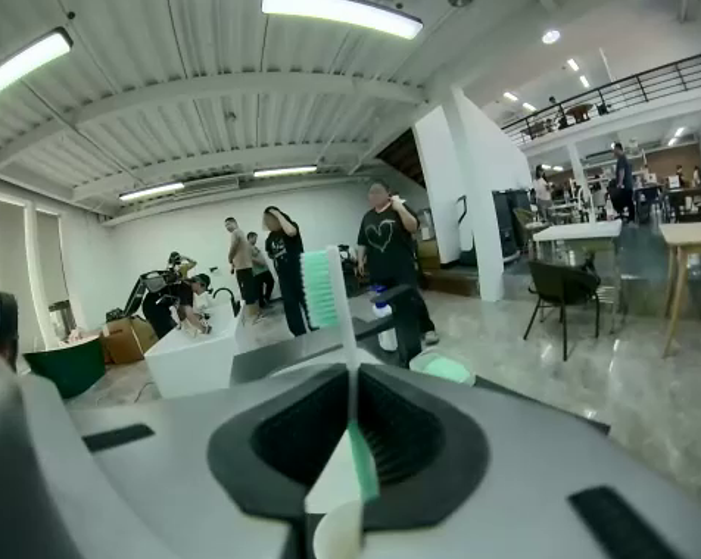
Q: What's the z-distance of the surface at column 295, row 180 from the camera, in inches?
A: 173.9 inches
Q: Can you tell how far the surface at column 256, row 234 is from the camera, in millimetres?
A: 4398 millimetres
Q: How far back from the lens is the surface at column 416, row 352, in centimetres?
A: 47.9 centimetres
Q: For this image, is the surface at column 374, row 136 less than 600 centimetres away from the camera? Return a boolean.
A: true
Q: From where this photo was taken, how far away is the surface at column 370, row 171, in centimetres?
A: 474.6 centimetres
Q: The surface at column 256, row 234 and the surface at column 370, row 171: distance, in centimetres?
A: 291.3 centimetres
